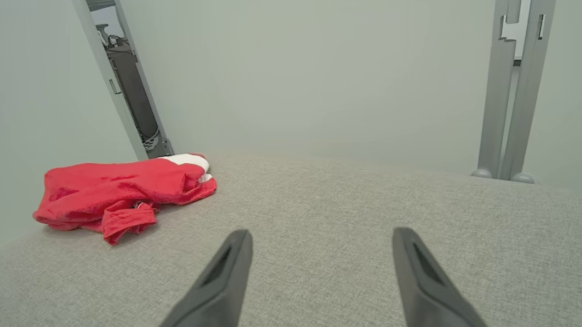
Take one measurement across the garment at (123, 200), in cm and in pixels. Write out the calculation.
Physical span ~ 20.7 cm
Endpoints: (37, 209), (213, 192)
Span in the image = sqrt((213 - 37)**2 + (209 - 192)**2) = 177 px
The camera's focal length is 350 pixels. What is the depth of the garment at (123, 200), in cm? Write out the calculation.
Distance from the camera = focal length * physical span / span in the image = 350 * 20.7 / 177 = 40.9 cm
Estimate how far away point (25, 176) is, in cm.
75.1
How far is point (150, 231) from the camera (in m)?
0.375
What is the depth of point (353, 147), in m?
0.813
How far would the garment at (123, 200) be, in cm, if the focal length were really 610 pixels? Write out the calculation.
Distance from the camera = focal length * physical span / span in the image = 610 * 20.7 / 177 = 71.3 cm
